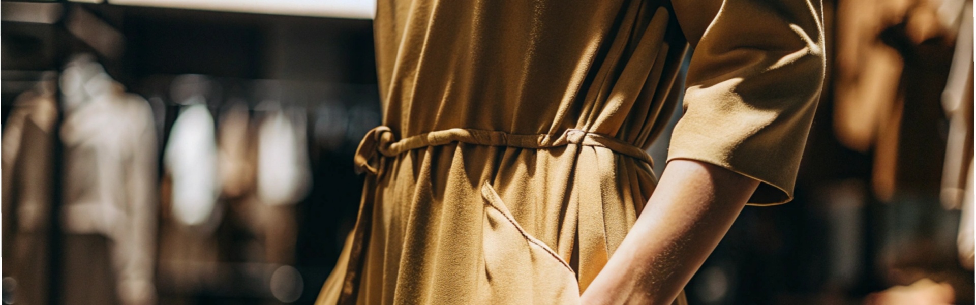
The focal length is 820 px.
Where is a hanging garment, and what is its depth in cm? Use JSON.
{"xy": [193, 167], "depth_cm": 397.7}
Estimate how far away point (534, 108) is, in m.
1.346
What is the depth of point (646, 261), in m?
1.215
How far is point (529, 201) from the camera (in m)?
1.323
